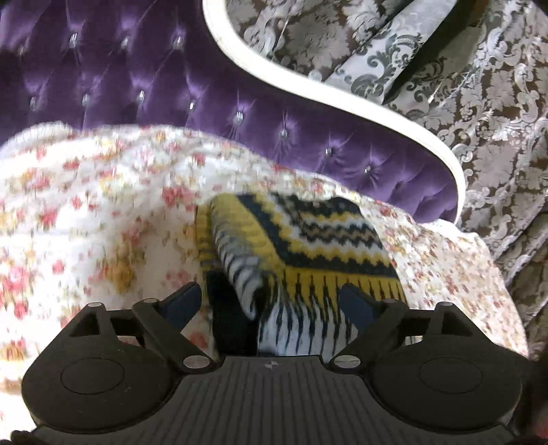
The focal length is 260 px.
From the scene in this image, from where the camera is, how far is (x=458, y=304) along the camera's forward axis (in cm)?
34.6

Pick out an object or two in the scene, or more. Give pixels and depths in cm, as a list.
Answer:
- floral bedspread (86, 219): 19.1 cm
- folded knitted garment (308, 246): 22.1 cm

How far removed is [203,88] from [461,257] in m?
0.679

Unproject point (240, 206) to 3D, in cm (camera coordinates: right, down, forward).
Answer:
(-2.8, -2.1, 23.4)

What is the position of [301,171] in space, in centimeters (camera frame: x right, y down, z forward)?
(6.0, -11.1, 47.9)

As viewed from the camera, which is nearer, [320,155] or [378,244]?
[378,244]

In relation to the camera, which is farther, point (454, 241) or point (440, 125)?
point (454, 241)

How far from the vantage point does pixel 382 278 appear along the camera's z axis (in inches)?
8.76

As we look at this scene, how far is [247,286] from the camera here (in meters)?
0.162

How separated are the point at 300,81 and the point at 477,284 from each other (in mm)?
591

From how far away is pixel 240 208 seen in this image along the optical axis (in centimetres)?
23.2

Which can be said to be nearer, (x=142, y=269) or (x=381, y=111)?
(x=142, y=269)

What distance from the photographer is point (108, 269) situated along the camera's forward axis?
0.516 feet

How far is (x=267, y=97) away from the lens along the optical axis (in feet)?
1.359

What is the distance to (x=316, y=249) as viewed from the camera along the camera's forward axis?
22.3cm

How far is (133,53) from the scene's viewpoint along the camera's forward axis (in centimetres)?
30.0

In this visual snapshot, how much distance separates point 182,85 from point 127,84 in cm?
9.7

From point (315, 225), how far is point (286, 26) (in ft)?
1.482
